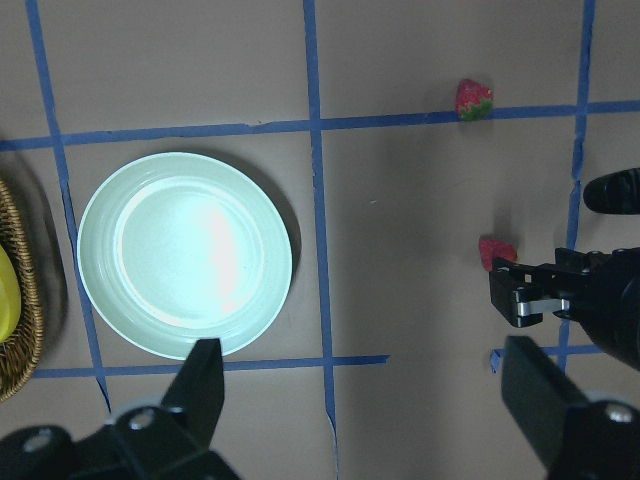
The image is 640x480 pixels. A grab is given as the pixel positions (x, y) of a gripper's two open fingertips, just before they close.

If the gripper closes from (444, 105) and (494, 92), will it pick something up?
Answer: Yes

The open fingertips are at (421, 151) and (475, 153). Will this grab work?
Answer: No

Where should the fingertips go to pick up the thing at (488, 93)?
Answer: [[442, 100], [498, 100]]

